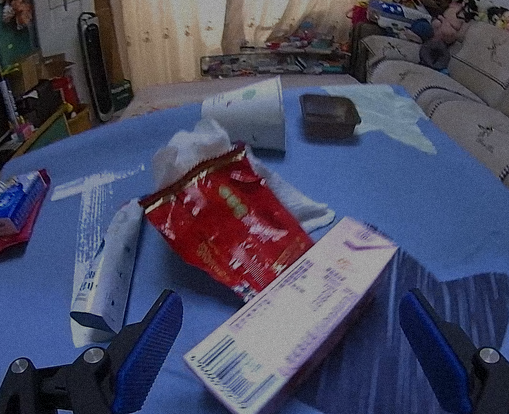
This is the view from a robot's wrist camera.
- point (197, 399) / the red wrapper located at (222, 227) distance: 107 mm
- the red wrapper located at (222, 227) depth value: 186 mm
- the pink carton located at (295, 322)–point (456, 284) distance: 144 mm
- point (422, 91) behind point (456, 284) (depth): 1158 mm
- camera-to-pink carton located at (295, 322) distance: 118 mm
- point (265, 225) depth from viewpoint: 192 mm
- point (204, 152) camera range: 201 mm
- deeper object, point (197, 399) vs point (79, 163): point (79, 163)
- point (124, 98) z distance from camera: 2271 mm
